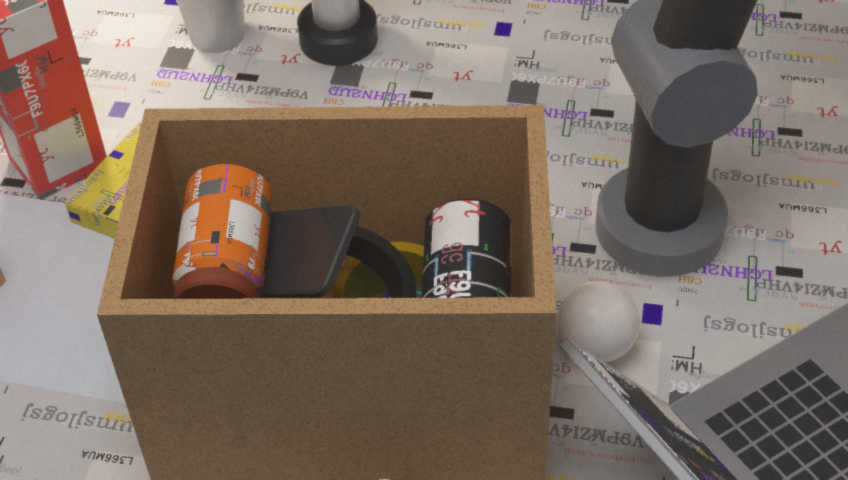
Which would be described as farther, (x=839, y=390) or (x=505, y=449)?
(x=839, y=390)

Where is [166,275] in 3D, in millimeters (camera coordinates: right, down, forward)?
(-196, 27, 1040)

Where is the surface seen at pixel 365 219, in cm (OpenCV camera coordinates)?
(-4.7, -1.6, 109.5)

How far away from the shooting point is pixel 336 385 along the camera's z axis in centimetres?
94.6

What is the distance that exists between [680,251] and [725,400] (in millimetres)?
144

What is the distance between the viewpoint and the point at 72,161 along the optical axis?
1.270 metres

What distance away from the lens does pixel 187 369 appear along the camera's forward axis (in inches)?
36.85

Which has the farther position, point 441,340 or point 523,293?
point 523,293

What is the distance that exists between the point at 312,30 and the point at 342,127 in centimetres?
38.3

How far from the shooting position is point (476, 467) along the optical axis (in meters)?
1.019

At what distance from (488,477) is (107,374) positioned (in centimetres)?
33.7

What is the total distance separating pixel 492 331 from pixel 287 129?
9.46 inches

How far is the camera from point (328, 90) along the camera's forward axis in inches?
53.88

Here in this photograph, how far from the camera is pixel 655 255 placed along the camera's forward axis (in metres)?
1.167

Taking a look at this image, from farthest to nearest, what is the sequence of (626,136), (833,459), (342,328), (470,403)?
(626,136) → (833,459) → (470,403) → (342,328)

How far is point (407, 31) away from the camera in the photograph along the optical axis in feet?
4.683

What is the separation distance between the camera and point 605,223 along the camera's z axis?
1.191 m

